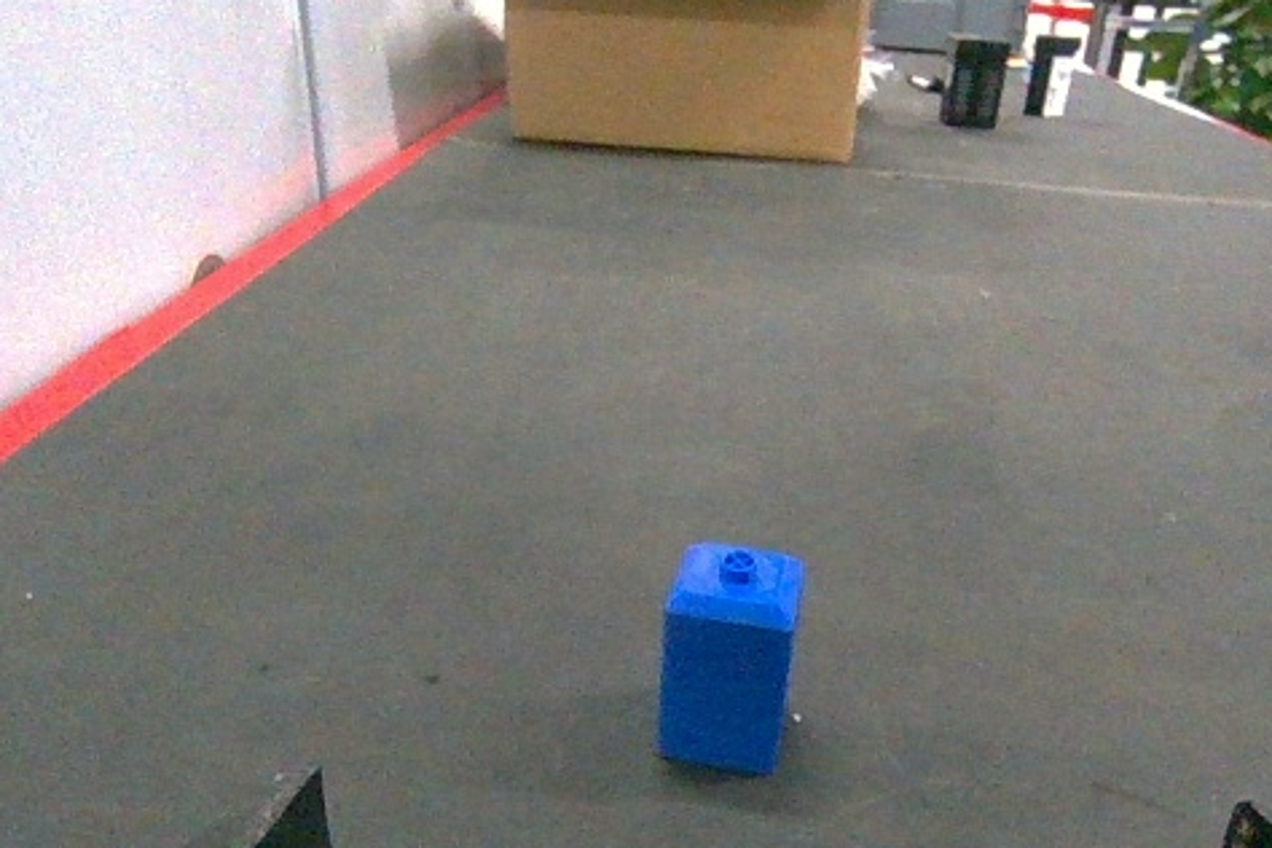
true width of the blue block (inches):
1.8
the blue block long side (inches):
3.3
